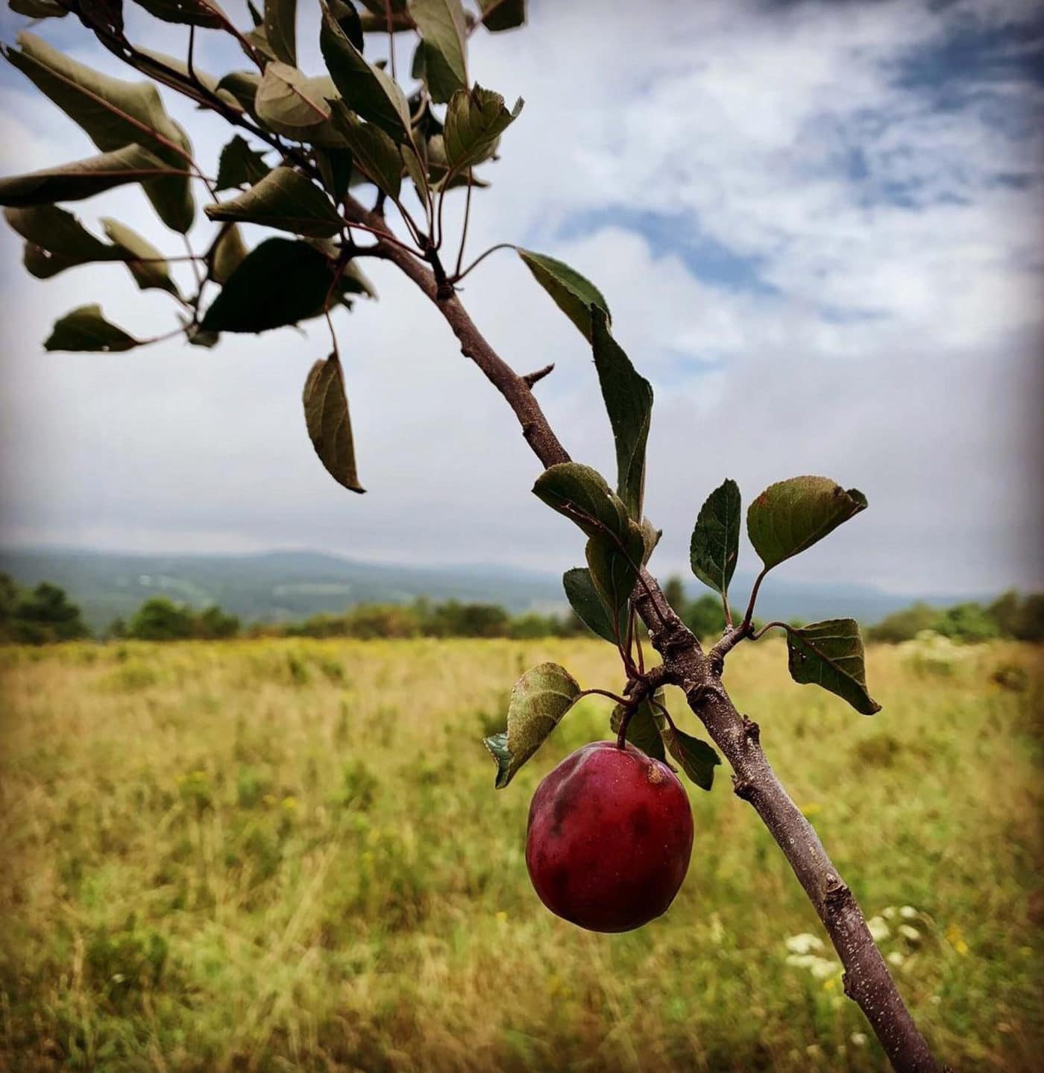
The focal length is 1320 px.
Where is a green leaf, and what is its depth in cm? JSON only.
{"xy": [623, 411], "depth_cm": 43.3}
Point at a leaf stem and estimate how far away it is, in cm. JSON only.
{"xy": [464, 227], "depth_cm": 56.0}
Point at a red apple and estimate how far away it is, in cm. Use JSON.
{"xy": [609, 838], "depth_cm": 46.7}
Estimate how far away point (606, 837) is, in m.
0.466
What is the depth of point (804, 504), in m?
0.421
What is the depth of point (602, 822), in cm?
46.6
